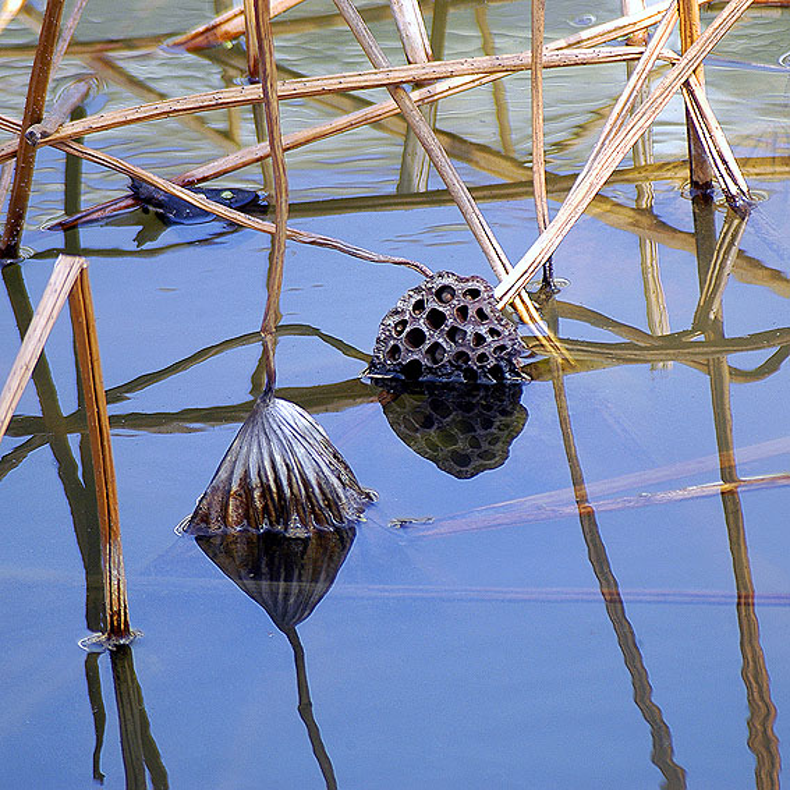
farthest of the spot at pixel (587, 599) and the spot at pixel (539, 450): The spot at pixel (539, 450)
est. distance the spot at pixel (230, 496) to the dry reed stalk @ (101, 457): 5.9 inches
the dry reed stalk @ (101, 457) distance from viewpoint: 38.6 inches
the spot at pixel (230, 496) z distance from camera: 43.8 inches
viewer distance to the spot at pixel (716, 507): 44.0 inches
